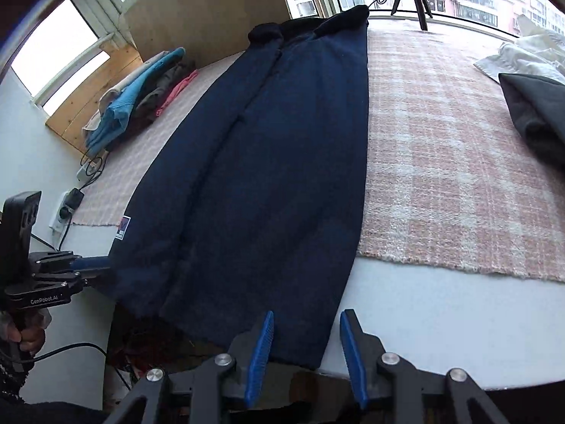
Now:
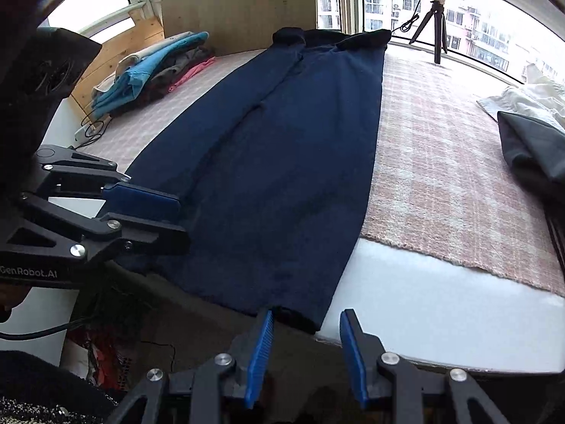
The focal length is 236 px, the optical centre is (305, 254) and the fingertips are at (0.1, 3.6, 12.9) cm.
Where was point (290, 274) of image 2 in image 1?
[288, 311]
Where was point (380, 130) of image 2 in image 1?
[371, 120]
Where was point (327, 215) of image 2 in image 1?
[321, 237]
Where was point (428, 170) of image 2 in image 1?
[431, 158]
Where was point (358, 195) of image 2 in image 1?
[353, 207]
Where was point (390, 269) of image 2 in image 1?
[395, 290]
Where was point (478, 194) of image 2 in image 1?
[491, 179]
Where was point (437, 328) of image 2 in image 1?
[452, 348]
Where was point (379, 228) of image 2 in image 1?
[378, 243]
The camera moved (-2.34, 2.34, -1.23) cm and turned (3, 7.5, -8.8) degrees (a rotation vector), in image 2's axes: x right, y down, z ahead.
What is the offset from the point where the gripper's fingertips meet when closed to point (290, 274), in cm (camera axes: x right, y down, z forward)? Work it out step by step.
In image 1: (288, 311)
Lens distortion: small
Corrected for the turn = (288, 311) rotated by (-3, -7.5, 8.8) degrees = (246, 320)
Parallax in y = 320 − 274 = 46 px
Pixels from centre = 320 − 254 = 66 px
Depth = (focal length × move down − pixels from centre × move ahead) / parallax = (236 × 2.34 − 66 × (-1.23)) / 46 = (552.24 − (-81.18)) / 46 = 633.42 / 46 = 13.8 cm
Right of the camera = (x − centre x) × depth / focal length = (290 − 305) × 13.8 / 236 = -0.9 cm
Down from the camera = (y − centre y) × depth / focal length = (274 − 254) × 13.8 / 236 = 1.2 cm
From the fingertips = (right, down, depth) − fingertips = (-0.9, 1.2, 13.8) − (0.1, 3.6, 12.9) = (-1.0, -2.4, 0.9) cm
Between the fingers? no
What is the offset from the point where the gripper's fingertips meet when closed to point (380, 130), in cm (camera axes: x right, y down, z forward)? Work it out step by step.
In image 1: (371, 120)
Lens distortion: large, but it has little effect on this depth
Corrected for the turn = (371, 120) rotated by (-3, -7.5, 8.8) degrees = (355, 148)
Parallax in x = 355 − 380 = -25 px
Pixels from centre = 355 − 305 = 50 px
Depth = (focal length × move right − pixels from centre × move ahead) / parallax = (236 × (-2.34) − 50 × (-1.23)) / (-25) = (-552.24 − (-61.5)) / (-25) = -490.74 / (-25) = 19.6 cm
Right of the camera ≈ 7.2 cm
Down from the camera ≈ -12.0 cm
From the fingertips = (right, down, depth) − fingertips = (7.2, -12.0, 19.6) − (0.1, 3.6, 12.9) = (7.1, -15.6, 6.7) cm
Between the fingers? no
